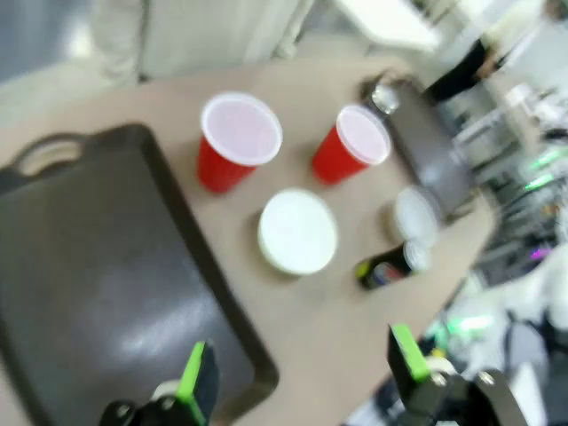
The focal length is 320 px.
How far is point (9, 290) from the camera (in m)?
0.258
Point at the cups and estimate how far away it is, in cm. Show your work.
Location: (238, 143)
Opposite edges: (237, 184), (243, 93)
Apparent size = √((243 − 237)² + (184 − 93)²) = 91 px
True size ≈ 11.4 cm
Distance = focal length × true size / apparent size = 320 × 11.4 / 91 = 40.1 cm
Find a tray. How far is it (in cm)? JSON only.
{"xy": [90, 267], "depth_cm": 32.2}
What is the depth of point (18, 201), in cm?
29.7
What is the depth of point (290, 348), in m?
0.412
